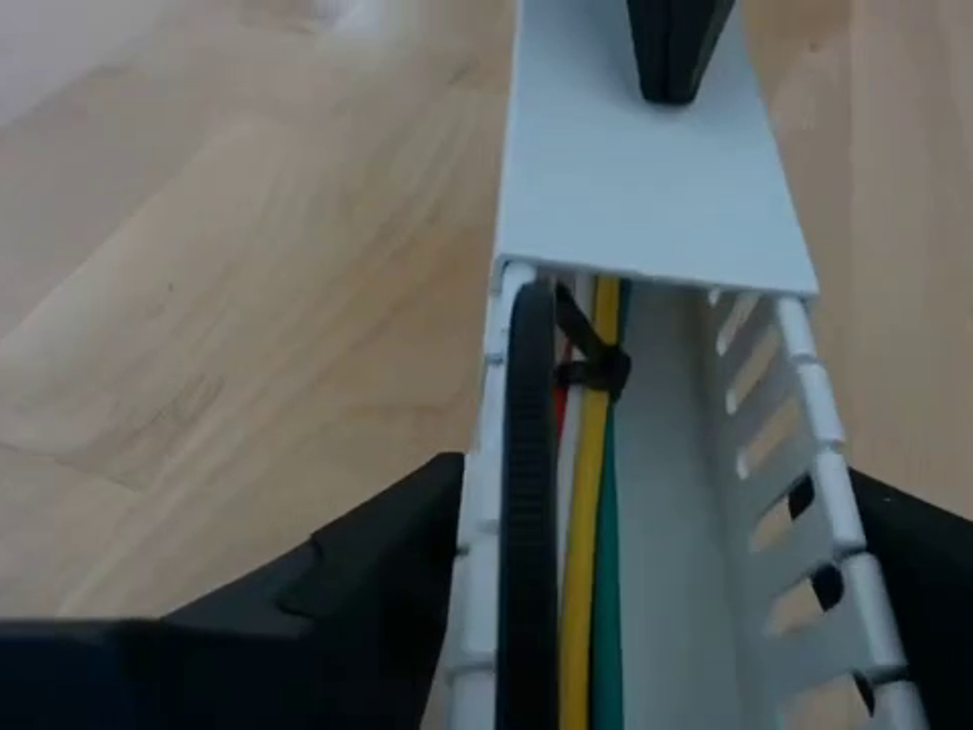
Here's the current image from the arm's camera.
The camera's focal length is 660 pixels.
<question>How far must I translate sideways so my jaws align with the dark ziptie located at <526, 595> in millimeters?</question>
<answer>left: 15 mm</answer>
